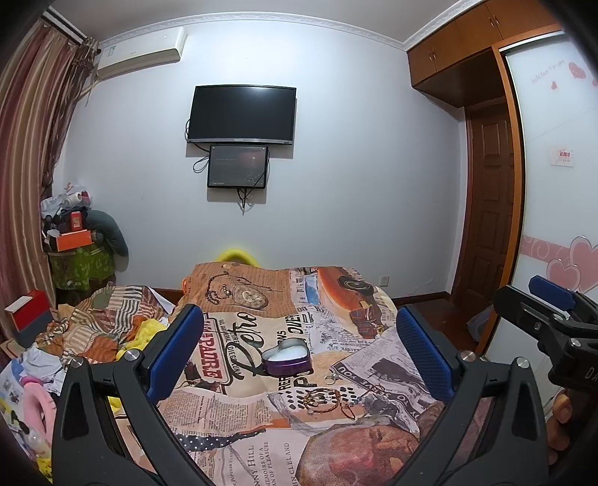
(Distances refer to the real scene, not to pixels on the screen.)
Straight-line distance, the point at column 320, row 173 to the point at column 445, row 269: 1.62 metres.
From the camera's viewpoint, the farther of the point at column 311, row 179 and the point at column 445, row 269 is the point at column 445, row 269.
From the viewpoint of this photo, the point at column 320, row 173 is 1.60 metres away.
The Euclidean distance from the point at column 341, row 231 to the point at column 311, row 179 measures 0.45 metres.
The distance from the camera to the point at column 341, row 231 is 1.72 metres.
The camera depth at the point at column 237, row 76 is 1.34 metres.
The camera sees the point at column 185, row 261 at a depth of 1.54 metres.
